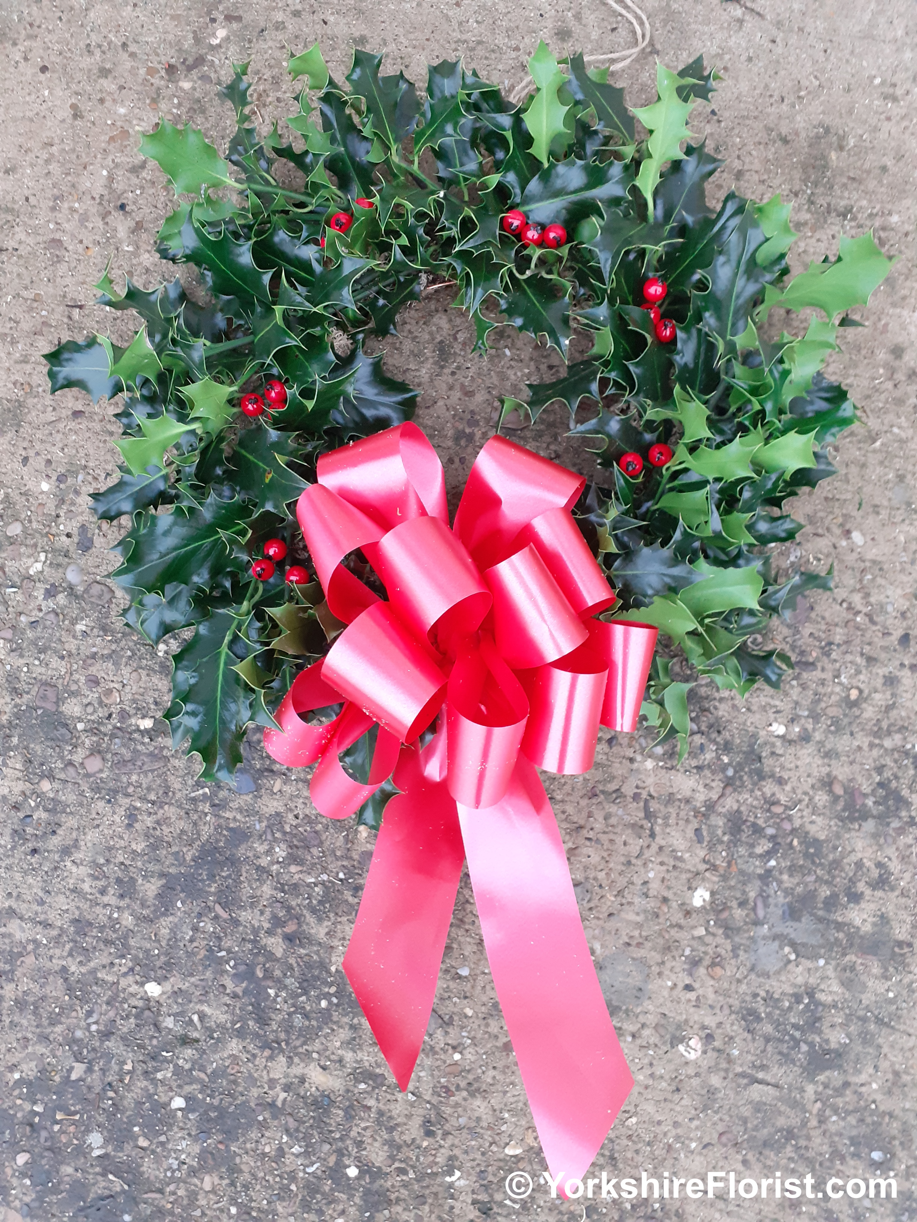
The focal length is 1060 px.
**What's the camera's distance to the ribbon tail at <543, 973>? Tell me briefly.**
Its depth is about 50.6 cm.

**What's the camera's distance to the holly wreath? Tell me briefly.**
Its depth is about 50.3 cm.

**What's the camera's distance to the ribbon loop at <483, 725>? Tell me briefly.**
Its depth is about 43.4 cm.

